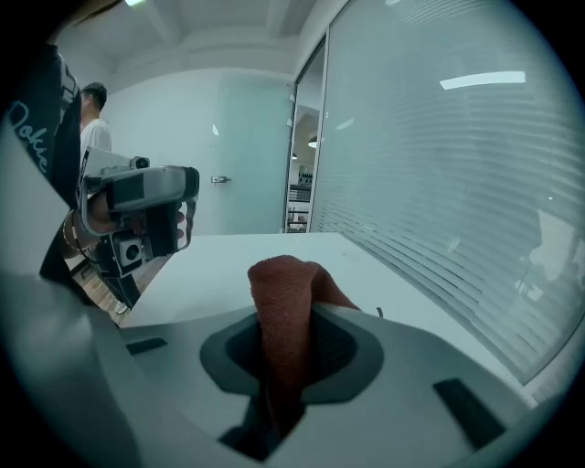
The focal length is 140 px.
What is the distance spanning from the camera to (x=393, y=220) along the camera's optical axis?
0.365 m

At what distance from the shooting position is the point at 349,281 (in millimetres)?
307

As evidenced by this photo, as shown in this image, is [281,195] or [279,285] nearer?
[279,285]

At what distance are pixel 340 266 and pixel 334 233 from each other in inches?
10.82

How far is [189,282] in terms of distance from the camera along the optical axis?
9.52 inches

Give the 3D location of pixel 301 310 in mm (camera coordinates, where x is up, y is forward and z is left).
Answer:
(-47, 75, -4)

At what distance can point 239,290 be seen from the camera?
9.82 inches

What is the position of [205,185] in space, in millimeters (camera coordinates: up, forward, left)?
(559, 1452, 1067)

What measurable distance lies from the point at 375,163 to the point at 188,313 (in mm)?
638

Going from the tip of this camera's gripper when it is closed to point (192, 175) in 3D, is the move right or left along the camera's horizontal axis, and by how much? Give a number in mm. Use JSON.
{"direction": "left", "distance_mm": 68}

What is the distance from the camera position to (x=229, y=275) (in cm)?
28.6

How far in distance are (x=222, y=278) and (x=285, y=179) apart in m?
1.622

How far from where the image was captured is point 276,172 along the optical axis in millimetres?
1637

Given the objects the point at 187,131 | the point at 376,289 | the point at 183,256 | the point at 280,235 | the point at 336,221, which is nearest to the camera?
the point at 376,289

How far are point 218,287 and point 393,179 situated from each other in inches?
21.21

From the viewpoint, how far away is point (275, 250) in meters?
0.415

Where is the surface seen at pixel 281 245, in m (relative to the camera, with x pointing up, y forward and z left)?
(-0.047, 0.456, 0.040)

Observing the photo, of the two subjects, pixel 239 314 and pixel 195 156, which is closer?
pixel 239 314

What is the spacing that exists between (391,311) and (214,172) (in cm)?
187.0

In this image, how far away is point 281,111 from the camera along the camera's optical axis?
137.2 centimetres

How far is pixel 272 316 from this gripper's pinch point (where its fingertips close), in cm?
3.5

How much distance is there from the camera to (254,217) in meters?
1.743

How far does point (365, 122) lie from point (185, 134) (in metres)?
1.874

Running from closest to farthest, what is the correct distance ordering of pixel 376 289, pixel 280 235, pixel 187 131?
pixel 376 289 < pixel 280 235 < pixel 187 131

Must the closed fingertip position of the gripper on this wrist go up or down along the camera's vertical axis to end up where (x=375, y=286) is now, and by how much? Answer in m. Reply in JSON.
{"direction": "down", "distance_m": 0.078}

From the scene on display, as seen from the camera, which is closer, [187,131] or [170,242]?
[170,242]

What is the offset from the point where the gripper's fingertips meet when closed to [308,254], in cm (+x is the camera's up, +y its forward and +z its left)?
(-1.7, 30.7, -5.1)
